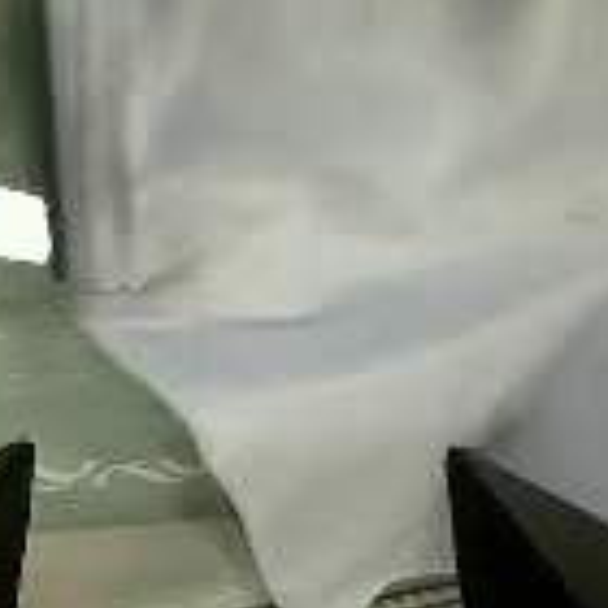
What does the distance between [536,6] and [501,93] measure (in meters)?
0.021

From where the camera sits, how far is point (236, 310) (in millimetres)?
231

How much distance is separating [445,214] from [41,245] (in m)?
0.099

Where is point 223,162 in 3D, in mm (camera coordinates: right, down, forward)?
(-15, -27, 197)

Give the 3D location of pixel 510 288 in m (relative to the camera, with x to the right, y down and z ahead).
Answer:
(0.057, -0.004, 0.291)

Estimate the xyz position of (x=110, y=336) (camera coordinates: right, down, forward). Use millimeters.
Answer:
(-41, 7, 217)

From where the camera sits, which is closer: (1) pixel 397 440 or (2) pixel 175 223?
(2) pixel 175 223

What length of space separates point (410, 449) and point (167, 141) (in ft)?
0.559

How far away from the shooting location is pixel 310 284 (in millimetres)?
238

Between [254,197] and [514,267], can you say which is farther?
[514,267]

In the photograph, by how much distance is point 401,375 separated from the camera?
11.48 inches

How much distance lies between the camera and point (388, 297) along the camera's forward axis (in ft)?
0.853

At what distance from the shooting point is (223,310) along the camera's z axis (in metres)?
0.228

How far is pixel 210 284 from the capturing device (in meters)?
0.220

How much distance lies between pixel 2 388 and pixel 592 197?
0.528 ft

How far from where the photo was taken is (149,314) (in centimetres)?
21.6

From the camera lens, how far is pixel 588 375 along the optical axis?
0.364 m

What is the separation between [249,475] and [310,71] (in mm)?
130

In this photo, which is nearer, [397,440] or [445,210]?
[445,210]

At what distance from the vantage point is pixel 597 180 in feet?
0.902

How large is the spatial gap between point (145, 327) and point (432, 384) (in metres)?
0.114
